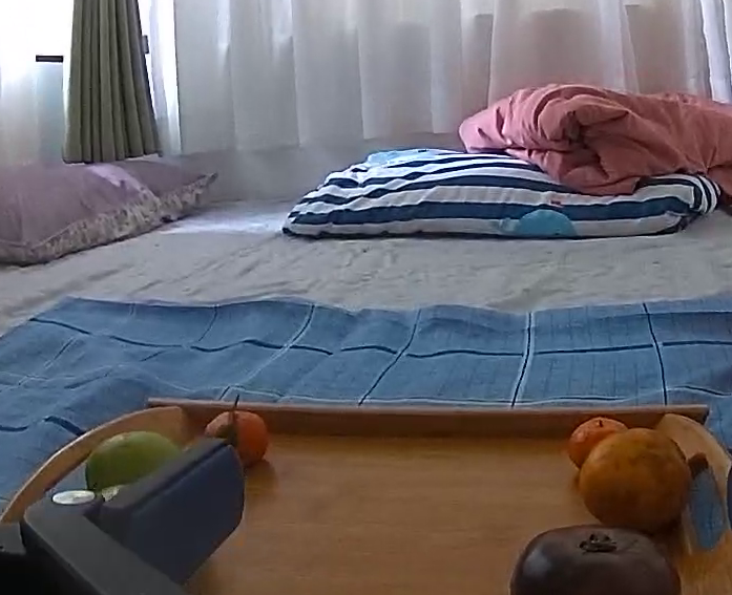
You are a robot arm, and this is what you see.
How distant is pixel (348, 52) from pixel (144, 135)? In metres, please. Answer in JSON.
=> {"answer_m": 0.54}
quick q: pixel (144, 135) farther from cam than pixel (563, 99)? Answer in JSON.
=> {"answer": true}
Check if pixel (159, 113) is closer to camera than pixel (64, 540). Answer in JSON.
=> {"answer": false}
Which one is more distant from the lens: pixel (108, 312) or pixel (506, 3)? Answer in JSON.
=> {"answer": "pixel (506, 3)"}
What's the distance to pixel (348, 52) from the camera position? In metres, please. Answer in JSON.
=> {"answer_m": 1.79}
